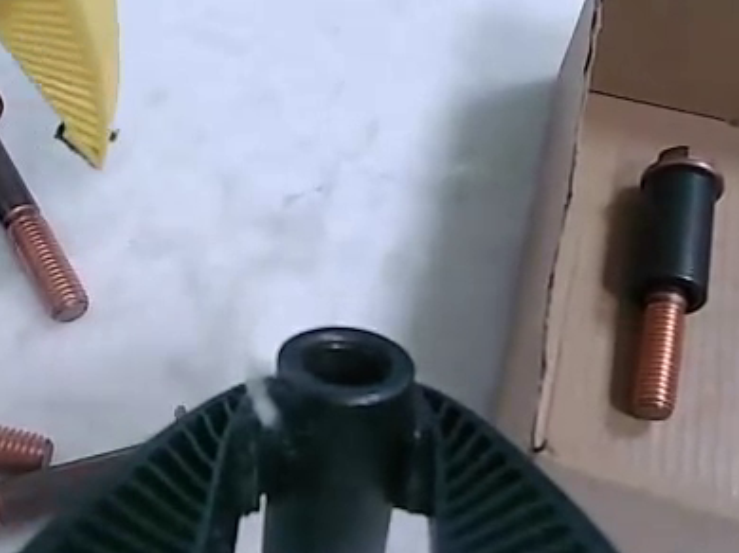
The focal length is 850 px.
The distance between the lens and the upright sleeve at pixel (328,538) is 4.9 inches.
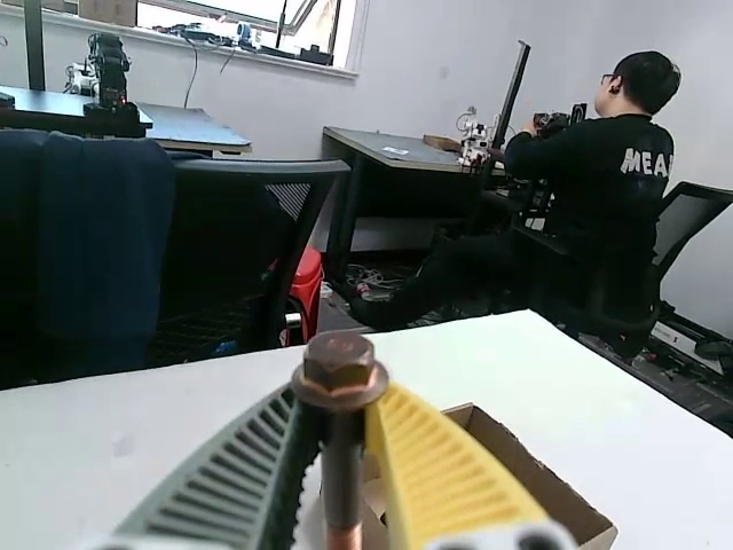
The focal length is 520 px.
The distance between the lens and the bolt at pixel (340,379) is 4.4 inches.
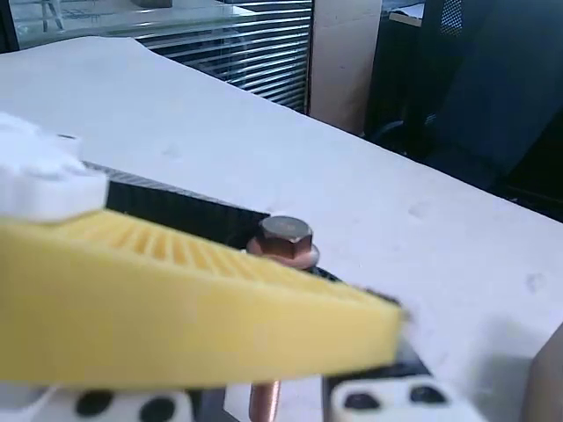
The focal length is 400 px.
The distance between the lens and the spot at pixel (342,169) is 16.8 inches.
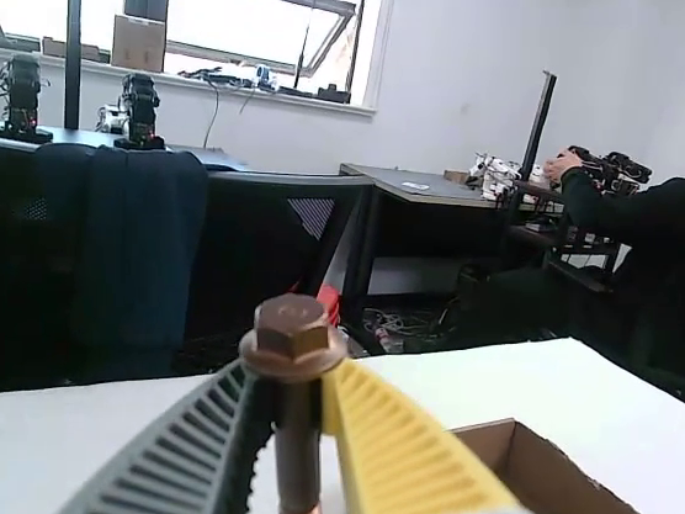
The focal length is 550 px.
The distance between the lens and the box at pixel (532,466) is 17.6 inches.
